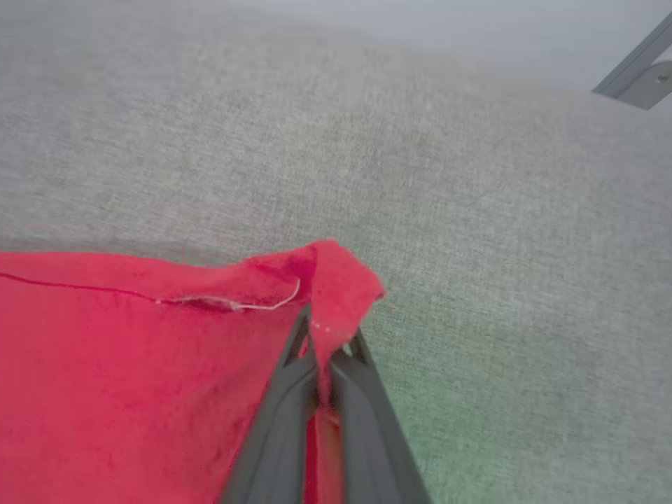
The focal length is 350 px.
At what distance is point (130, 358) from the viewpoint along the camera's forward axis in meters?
0.123

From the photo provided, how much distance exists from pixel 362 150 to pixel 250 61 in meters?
0.084

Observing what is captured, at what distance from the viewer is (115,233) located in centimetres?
14.7

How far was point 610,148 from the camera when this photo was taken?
0.663 feet

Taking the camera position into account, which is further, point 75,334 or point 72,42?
point 72,42

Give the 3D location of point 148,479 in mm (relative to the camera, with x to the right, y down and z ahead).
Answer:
(-64, 77, 111)

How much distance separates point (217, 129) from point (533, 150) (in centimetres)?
16.9

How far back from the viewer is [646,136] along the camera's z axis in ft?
0.690

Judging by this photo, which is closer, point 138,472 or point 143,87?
point 138,472

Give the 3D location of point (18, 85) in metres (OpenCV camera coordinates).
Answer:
(-0.172, -0.090, 0.170)

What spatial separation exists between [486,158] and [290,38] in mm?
131

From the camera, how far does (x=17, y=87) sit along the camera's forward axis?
0.556 feet

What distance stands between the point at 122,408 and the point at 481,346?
0.475ft

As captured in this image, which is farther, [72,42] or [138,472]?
[72,42]

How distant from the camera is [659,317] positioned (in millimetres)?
171

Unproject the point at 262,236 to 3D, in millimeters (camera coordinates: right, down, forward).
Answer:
(-33, -7, 154)

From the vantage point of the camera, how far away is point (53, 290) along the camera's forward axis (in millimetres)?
127

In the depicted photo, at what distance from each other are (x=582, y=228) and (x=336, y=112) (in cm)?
14.0

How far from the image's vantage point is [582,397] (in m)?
0.153

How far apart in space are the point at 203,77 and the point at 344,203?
106 mm

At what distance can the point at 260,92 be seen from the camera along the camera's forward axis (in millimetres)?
182
